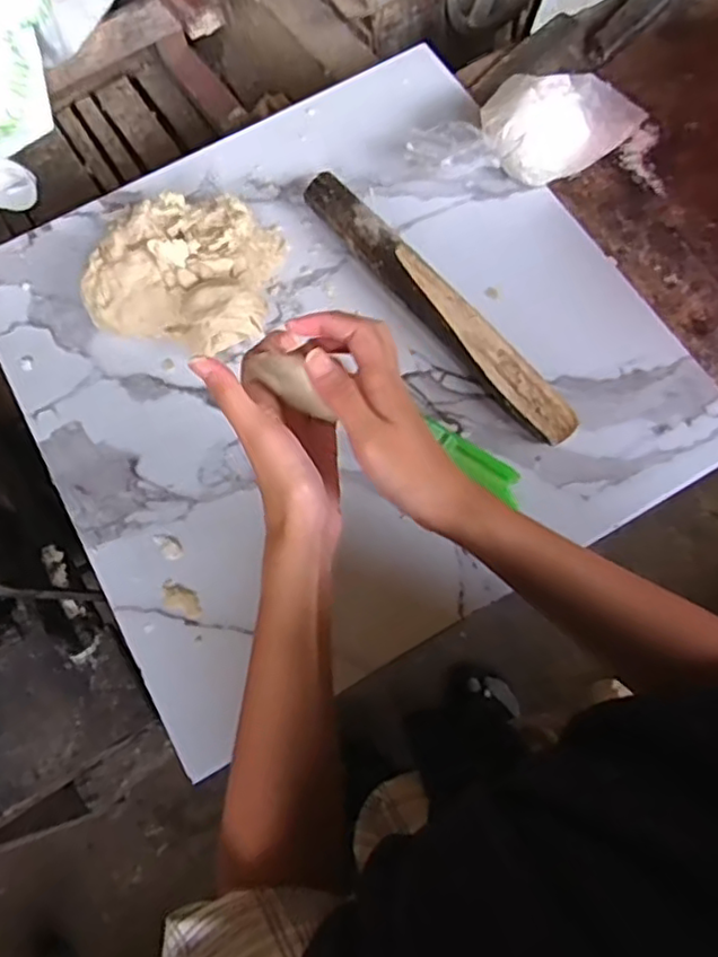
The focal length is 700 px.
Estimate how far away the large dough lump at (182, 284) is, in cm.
57.7
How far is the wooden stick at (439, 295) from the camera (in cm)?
57.4
